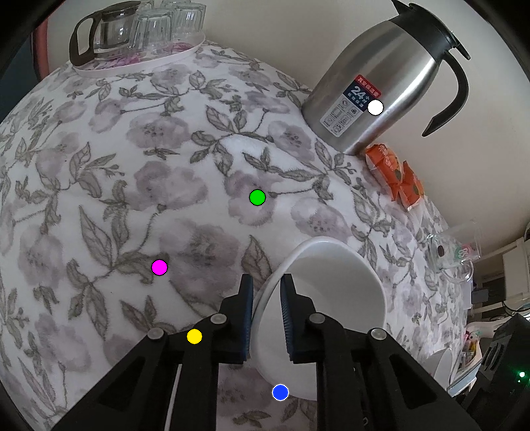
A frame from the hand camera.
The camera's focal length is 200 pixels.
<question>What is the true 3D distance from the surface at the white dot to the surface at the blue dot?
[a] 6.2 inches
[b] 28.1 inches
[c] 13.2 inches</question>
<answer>c</answer>
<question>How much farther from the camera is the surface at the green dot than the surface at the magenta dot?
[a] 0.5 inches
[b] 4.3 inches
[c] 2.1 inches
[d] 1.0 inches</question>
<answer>c</answer>
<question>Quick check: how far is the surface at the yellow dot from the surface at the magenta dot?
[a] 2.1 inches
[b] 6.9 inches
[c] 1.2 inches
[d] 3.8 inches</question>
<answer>d</answer>
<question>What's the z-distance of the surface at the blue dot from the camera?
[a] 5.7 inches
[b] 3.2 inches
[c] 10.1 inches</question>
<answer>a</answer>
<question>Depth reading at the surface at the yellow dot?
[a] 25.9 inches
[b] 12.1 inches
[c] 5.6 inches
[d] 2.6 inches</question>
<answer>d</answer>
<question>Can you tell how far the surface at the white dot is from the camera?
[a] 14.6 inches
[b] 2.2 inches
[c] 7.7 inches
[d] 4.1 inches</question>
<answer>c</answer>
